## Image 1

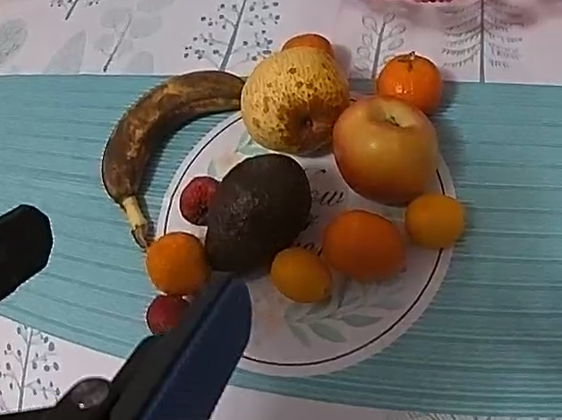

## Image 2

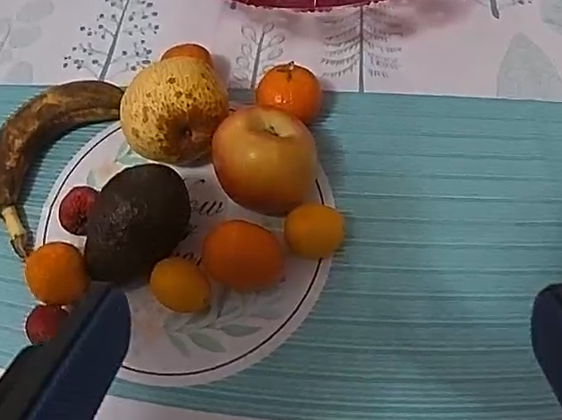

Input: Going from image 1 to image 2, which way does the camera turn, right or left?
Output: right
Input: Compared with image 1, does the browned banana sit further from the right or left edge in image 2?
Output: right
